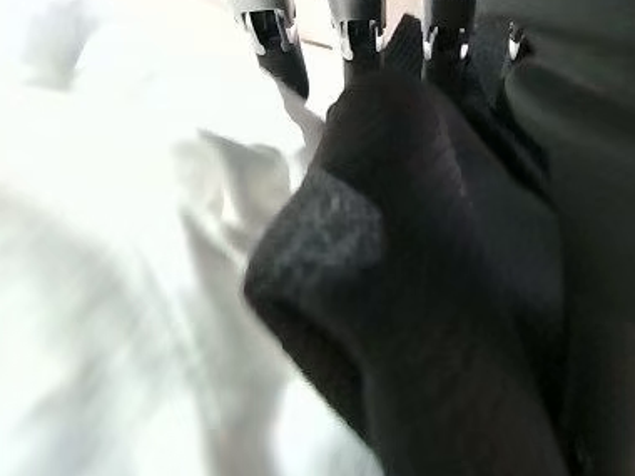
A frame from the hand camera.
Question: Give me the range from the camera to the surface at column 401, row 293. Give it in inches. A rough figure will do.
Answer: About 3 inches

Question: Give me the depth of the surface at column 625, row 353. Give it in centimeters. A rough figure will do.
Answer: About 6 centimeters

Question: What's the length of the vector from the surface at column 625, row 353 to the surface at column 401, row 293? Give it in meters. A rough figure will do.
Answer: About 0.03 meters

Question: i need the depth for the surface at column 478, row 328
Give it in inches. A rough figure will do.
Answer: About 3 inches

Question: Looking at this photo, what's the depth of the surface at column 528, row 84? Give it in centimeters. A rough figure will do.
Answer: About 6 centimeters

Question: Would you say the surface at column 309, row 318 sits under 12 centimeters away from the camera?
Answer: Yes

